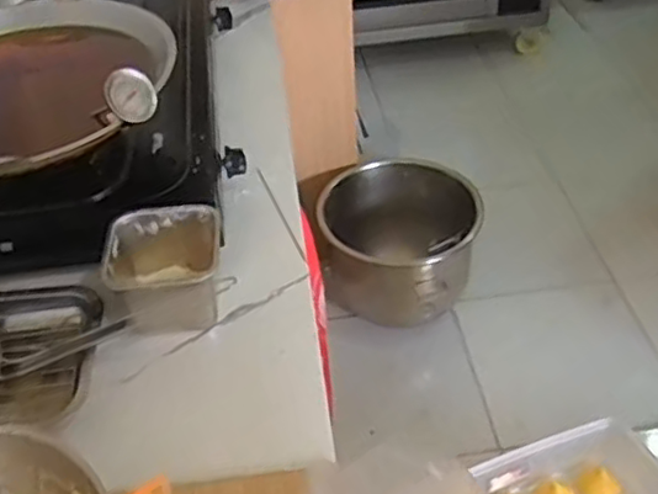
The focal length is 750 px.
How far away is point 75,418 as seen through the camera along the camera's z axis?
0.723m

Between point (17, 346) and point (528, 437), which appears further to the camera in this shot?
point (528, 437)

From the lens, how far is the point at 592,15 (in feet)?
8.546

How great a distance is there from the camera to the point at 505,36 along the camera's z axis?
2.444 metres

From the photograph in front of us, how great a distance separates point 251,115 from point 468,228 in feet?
2.355

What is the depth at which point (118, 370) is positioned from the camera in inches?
29.88

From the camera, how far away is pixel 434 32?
8.147 feet

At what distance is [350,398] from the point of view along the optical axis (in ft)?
5.163

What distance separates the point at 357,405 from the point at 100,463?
905mm

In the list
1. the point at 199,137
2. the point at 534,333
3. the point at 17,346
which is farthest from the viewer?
the point at 534,333

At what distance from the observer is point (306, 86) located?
162.5 centimetres

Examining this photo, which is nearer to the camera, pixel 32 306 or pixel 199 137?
pixel 32 306

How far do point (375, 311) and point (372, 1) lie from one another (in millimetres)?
1214

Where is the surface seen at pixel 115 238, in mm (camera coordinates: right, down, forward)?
(-227, -9, 796)

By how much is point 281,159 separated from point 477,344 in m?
0.802

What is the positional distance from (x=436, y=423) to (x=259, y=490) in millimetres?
965

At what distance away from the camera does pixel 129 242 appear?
0.810 meters

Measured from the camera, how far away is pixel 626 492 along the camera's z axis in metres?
0.758

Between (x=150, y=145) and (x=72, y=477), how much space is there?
0.434 metres

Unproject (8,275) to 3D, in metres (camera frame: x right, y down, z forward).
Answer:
(-0.357, 0.031, 0.833)

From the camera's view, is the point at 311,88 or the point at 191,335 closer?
the point at 191,335

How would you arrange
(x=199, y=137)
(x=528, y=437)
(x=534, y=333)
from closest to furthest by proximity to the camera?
(x=199, y=137), (x=528, y=437), (x=534, y=333)

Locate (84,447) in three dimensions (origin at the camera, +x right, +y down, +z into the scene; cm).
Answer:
(-23.4, 19.2, 71.8)
